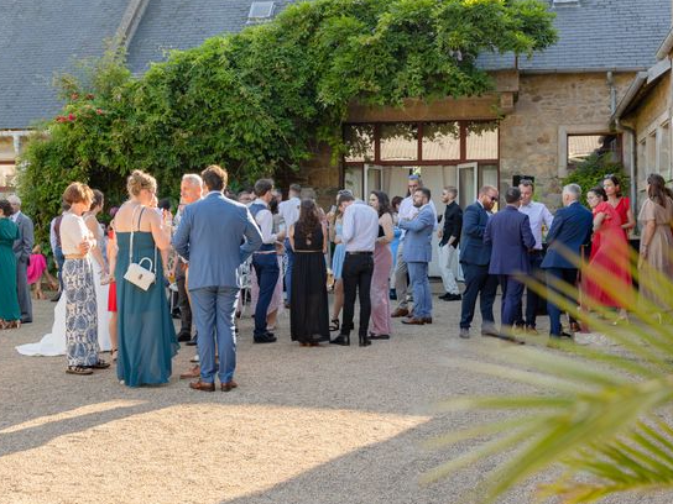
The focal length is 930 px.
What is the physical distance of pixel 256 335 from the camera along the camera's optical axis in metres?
10.2

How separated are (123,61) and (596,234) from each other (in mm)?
11143

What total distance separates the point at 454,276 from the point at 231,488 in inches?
477

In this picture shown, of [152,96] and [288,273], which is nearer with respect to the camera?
[288,273]

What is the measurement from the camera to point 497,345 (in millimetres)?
1077

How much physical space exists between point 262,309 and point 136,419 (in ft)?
13.0

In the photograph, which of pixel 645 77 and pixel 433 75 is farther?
pixel 433 75

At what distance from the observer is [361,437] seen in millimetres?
5751

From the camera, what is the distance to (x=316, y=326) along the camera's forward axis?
9788 mm

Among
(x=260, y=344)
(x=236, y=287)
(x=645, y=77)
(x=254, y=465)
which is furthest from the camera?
(x=645, y=77)

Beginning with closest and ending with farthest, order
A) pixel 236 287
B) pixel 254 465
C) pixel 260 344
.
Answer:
pixel 254 465, pixel 236 287, pixel 260 344

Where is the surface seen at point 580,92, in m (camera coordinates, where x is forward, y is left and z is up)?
(17.53, -4.59, 3.01)

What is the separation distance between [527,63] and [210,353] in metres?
12.0

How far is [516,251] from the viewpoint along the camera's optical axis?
31.9 ft

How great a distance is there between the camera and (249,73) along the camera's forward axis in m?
16.7

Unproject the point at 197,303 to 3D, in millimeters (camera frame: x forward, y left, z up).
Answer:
(7190, 1070, -395)

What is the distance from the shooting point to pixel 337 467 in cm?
507

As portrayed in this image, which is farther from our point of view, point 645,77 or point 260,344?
point 645,77

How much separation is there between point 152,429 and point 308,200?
4.17 m

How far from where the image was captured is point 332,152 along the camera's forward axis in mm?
18298

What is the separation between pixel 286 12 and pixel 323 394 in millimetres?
11280

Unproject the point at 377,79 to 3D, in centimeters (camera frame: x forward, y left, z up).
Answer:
(1629, -72, 301)

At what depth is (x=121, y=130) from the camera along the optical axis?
55.3 ft
